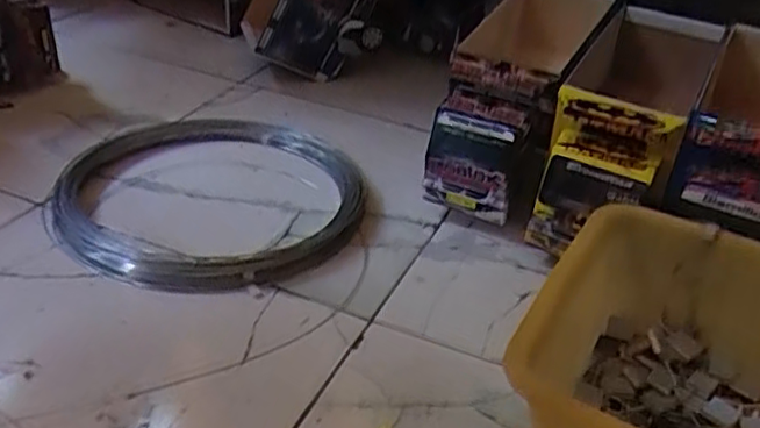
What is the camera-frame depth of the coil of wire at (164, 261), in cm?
79.9
